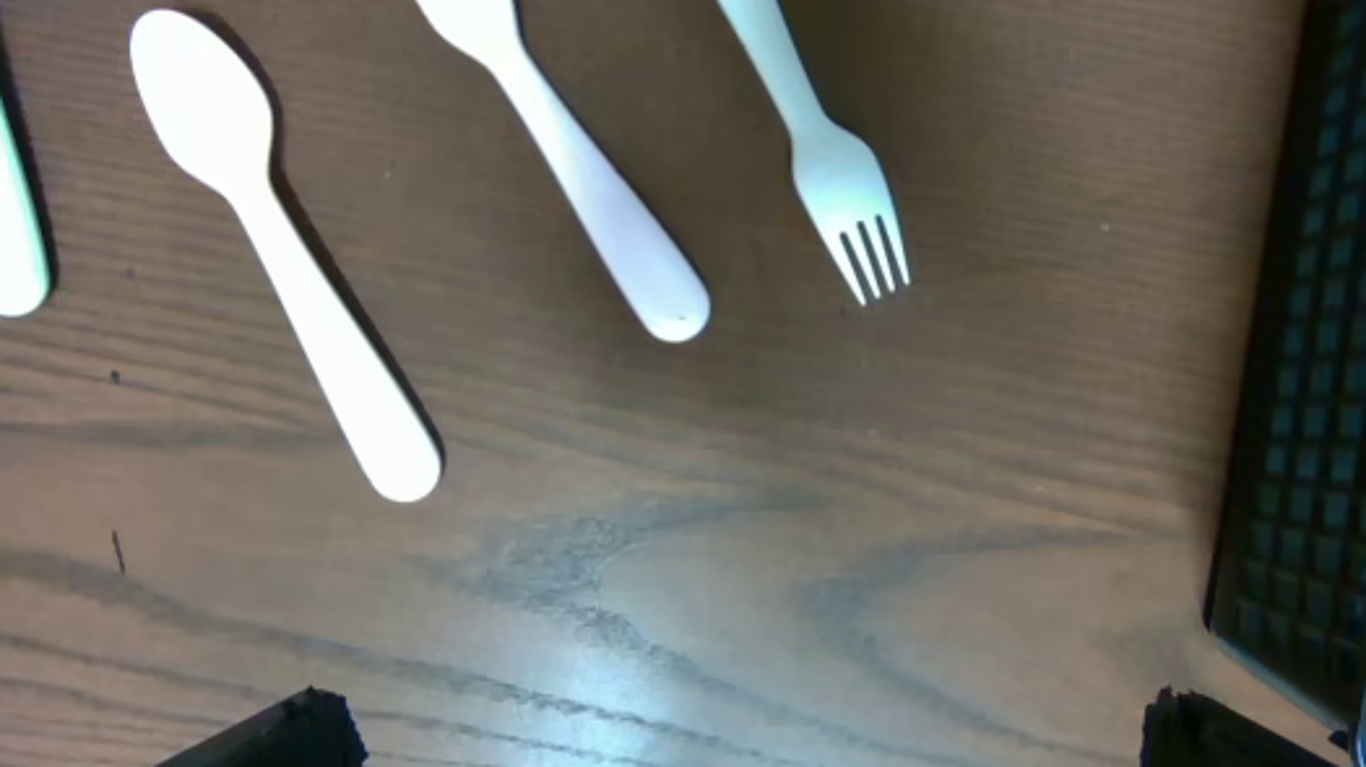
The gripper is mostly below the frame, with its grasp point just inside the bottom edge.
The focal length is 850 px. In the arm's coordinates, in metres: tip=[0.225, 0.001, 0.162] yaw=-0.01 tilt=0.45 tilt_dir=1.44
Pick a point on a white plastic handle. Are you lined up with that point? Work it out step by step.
White plastic handle: at (3, 256)
Where the gripper would land: (706, 542)
Offset right in the image ≈ -0.213 m
Offset up in the image ≈ 0.086 m
Image right, in the arm's axes = (cos(yaw), sin(yaw)) = (cos(-0.01), sin(-0.01)) = (1.000, -0.010)
Image up, in the arm's axes = (-sin(yaw), cos(yaw)) = (0.010, 1.000)
Move = offset right * image right + offset up * image up = -0.213 * (1.000, -0.010) + 0.086 * (0.010, 1.000) = (-0.212, 0.088) m
New position = tip + move = (0.225, 0.001) + (-0.212, 0.088) = (0.013, 0.089) m
Distance to move = sqrt((-0.212)^2 + 0.088^2) = 0.230 m
Lined up (within 0.02 m)? 0.230 >= 0.02, so no
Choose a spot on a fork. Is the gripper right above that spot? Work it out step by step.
Fork: at (836, 178)
Where the gripper would land: (706, 542)
Offset right in the image ≈ 0.038 m
Offset up in the image ≈ 0.114 m
Image right, in the arm's axes = (cos(yaw), sin(yaw)) = (cos(-0.01), sin(-0.01)) = (1.000, -0.010)
Image up, in the arm's axes = (-sin(yaw), cos(yaw)) = (0.010, 1.000)
Move = offset right * image right + offset up * image up = 0.038 * (1.000, -0.010) + 0.114 * (0.010, 1.000) = (0.039, 0.114) m
New position = tip + move = (0.225, 0.001) + (0.039, 0.114) = (0.264, 0.115) m
Distance to move = sqrt(0.039^2 + 0.114^2) = 0.120 m
Lined up (within 0.02 m)? 0.120 >= 0.02, so no
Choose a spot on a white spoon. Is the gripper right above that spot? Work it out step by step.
White spoon: at (201, 89)
Where the gripper would land: (706, 542)
Offset right in the image ≈ -0.156 m
Offset up in the image ≈ 0.137 m
Image right, in the arm's axes = (cos(yaw), sin(yaw)) = (cos(-0.01), sin(-0.01)) = (1.000, -0.010)
Image up, in the arm's axes = (-sin(yaw), cos(yaw)) = (0.010, 1.000)
Move = offset right * image right + offset up * image up = -0.156 * (1.000, -0.010) + 0.137 * (0.010, 1.000) = (-0.155, 0.139) m
New position = tip + move = (0.225, 0.001) + (-0.155, 0.139) = (0.070, 0.140) m
Distance to move = sqrt((-0.155)^2 + 0.139^2) = 0.208 m
Lined up (within 0.02 m)? 0.208 >= 0.02, so no
